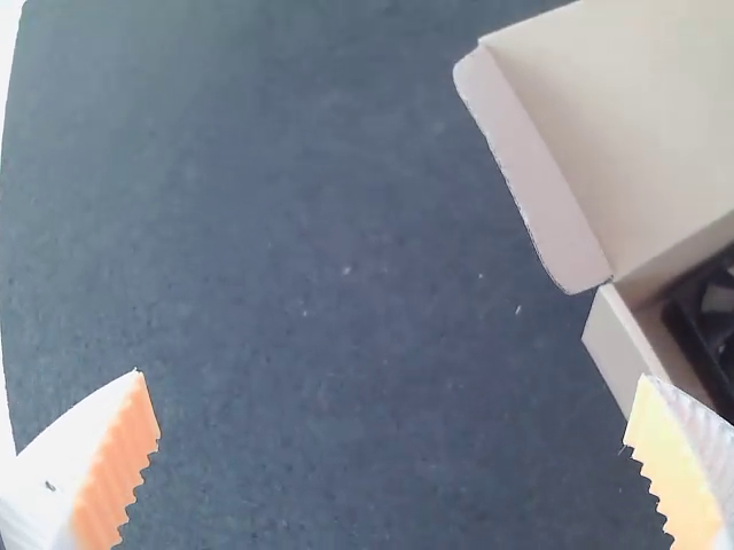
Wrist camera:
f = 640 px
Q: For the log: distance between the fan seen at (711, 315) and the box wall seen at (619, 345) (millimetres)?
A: I get 91 millimetres.
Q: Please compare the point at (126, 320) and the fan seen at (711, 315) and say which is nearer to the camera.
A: The fan seen at (711, 315) is nearer.
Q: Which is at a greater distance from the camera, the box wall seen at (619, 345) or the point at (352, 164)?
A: The farther one is the point at (352, 164).
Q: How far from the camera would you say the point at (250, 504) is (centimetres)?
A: About 33.6 centimetres from the camera.
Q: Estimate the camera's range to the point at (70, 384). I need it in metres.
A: Looks like 0.385 metres.
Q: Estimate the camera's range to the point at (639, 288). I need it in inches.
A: 11.3 inches, roughly.
